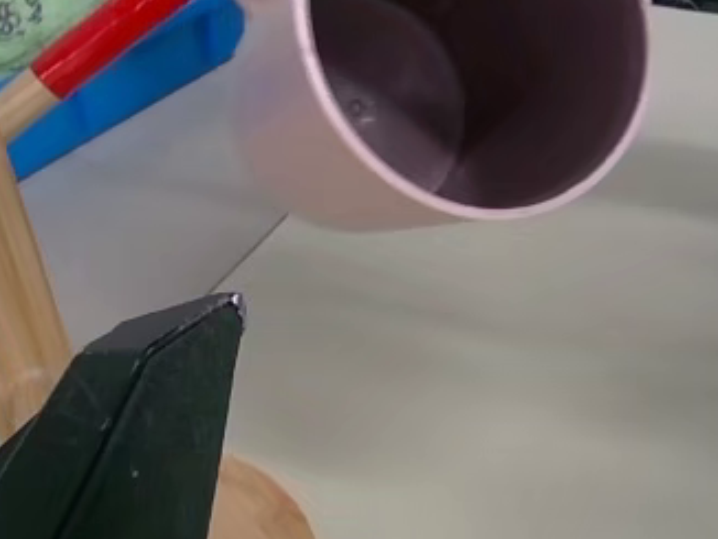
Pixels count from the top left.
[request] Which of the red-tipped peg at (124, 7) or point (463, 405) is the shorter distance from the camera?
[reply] The red-tipped peg at (124, 7).
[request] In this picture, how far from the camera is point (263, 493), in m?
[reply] 0.322 m, roughly.
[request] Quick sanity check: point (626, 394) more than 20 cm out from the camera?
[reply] Yes
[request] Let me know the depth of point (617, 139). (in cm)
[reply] Maybe 18.0 cm.
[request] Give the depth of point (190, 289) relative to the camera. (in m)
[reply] Estimated at 0.444 m.
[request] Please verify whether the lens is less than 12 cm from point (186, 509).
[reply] Yes
